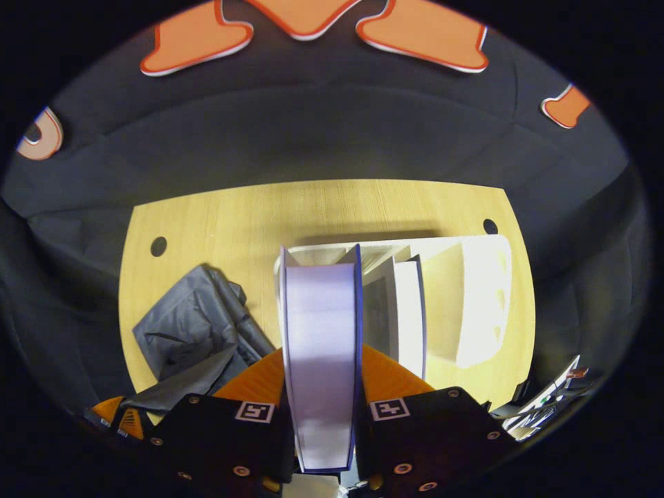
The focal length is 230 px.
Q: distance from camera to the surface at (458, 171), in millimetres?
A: Approximately 449 mm.
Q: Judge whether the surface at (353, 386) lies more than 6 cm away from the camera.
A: yep
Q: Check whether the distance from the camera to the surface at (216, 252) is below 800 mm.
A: yep
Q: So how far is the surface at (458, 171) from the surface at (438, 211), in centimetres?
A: That's roughly 13.2 cm.
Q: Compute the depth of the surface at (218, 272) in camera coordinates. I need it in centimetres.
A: About 40.4 cm.
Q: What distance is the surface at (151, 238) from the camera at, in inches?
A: I'd estimate 16.9 in.
